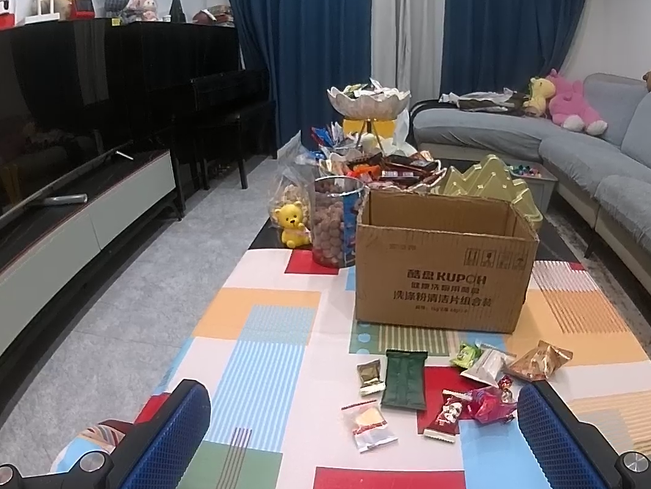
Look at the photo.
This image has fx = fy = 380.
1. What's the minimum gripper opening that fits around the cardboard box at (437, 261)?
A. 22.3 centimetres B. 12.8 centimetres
A. 22.3 centimetres
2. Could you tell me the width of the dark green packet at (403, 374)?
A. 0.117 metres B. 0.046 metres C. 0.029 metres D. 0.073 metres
B. 0.046 metres
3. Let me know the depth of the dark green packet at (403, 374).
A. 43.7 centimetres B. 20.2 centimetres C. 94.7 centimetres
A. 43.7 centimetres
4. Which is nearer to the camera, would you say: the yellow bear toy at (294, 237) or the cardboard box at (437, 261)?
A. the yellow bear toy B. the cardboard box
B. the cardboard box
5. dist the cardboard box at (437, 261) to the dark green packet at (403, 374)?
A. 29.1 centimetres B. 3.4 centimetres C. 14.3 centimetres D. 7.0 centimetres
C. 14.3 centimetres
